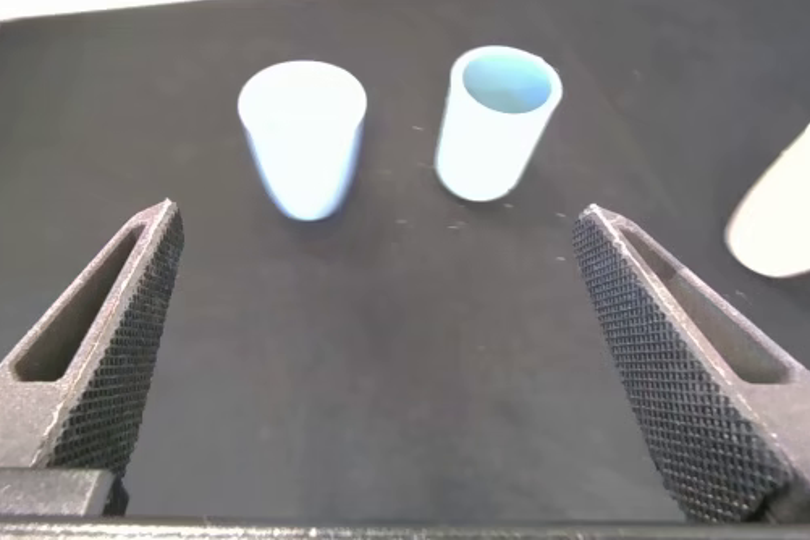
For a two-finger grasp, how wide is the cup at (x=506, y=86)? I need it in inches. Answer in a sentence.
I'd say 2.7 inches.
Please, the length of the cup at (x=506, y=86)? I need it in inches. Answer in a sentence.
It comes to about 4.4 inches.
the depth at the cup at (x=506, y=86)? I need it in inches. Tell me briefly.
About 15.2 inches.
